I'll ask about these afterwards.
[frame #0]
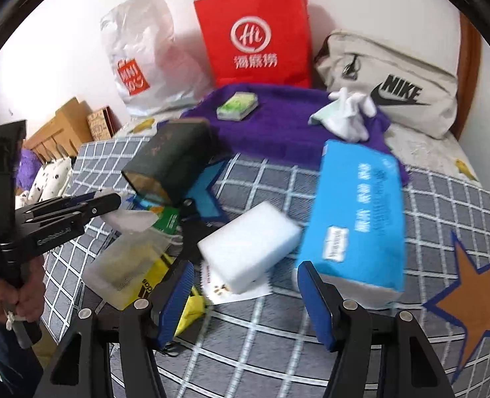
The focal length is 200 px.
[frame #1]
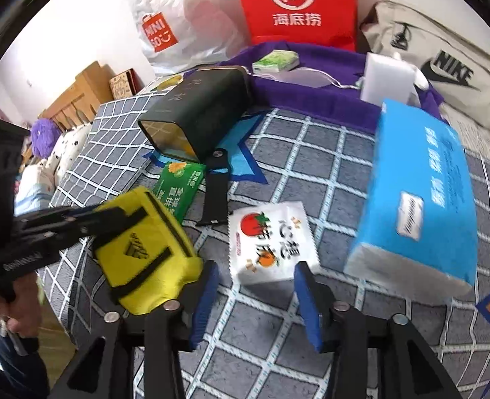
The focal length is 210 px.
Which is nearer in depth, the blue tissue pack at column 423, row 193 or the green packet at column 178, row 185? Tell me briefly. The closer one is the blue tissue pack.
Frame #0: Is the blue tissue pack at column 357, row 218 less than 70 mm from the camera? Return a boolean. False
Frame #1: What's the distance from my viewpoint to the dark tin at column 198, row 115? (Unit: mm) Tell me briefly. I'd estimate 186 mm.
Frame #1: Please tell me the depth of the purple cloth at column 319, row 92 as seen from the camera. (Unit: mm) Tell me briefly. Its depth is about 194 mm.
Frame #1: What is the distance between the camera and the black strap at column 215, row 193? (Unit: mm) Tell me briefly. 188 mm from the camera.
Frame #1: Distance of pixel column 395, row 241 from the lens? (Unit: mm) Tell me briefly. Around 80 mm.
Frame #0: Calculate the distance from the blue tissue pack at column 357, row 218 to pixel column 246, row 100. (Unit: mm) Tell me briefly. roughly 313 mm
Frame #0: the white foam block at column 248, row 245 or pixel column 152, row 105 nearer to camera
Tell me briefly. The white foam block at column 248, row 245 is closest.
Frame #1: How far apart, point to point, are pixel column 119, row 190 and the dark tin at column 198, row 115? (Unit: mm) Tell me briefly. Estimated: 135 mm.
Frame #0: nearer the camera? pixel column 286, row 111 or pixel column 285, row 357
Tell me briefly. That would be pixel column 285, row 357.
